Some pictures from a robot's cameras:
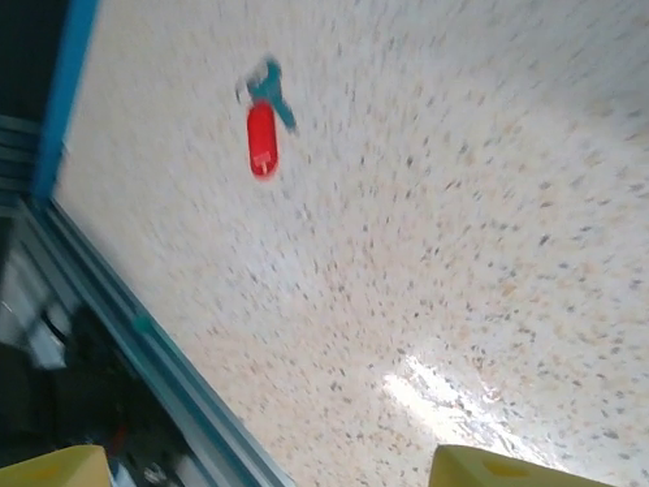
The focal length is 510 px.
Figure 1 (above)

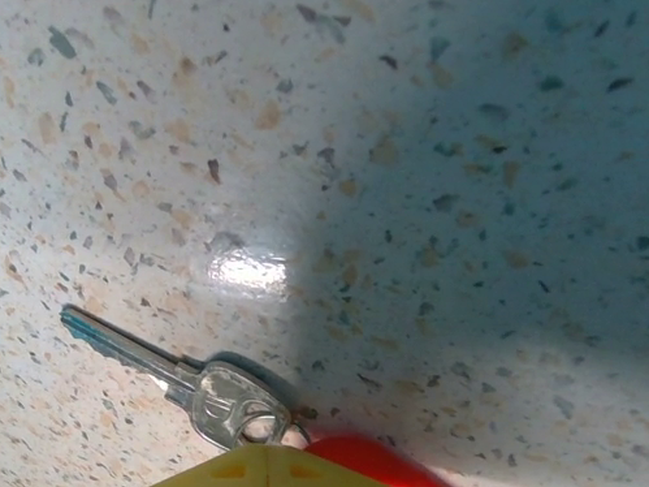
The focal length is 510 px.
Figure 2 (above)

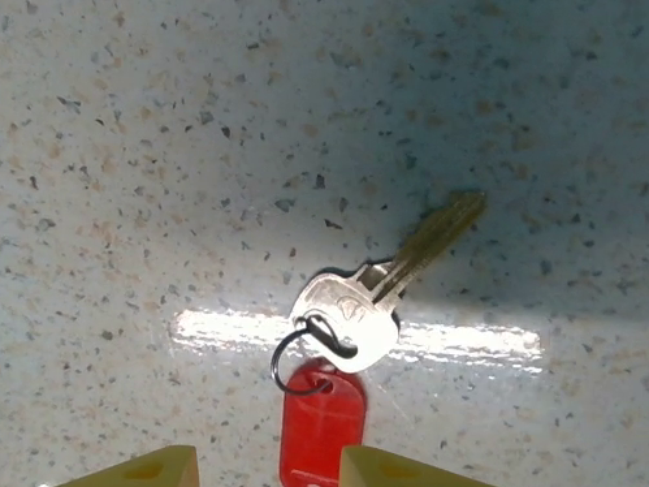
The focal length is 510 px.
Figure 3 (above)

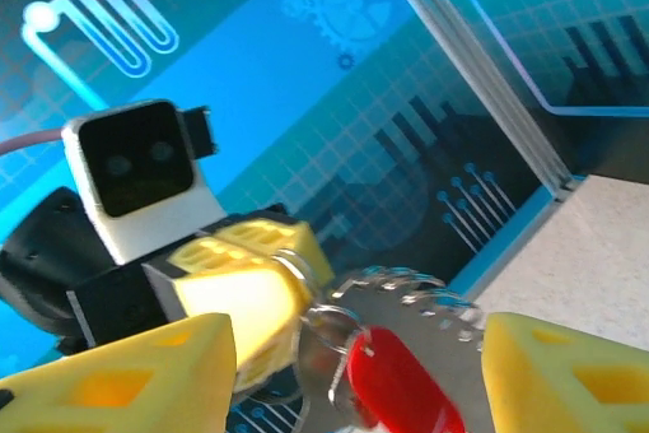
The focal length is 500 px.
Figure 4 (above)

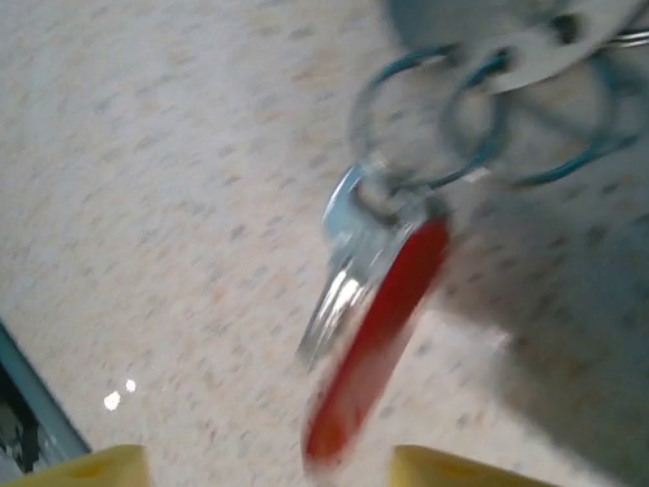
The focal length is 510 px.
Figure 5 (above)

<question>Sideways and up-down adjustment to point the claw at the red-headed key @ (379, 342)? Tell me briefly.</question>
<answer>The move is 1.8 cm to the right and 2.7 cm up.</answer>
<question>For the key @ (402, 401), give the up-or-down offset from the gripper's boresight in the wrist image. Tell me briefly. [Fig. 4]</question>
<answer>It's 3.8 cm down.</answer>
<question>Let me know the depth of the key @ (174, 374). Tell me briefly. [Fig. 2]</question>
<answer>Looks like 10.5 cm.</answer>
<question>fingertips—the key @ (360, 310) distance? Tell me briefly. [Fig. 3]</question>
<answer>That's about 4.5 cm.</answer>
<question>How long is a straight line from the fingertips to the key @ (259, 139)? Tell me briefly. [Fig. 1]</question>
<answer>26.0 cm, roughly.</answer>
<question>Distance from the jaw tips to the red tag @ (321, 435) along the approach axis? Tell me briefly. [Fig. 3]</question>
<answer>Roughly 3.7 cm ahead of the tips.</answer>
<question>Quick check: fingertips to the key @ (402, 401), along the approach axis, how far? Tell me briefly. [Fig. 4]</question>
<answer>I'd say 1.5 cm.</answer>
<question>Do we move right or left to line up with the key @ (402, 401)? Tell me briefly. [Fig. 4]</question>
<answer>The answer is right.</answer>
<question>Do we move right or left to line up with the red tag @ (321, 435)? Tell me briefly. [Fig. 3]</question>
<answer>Going by the photo, right.</answer>
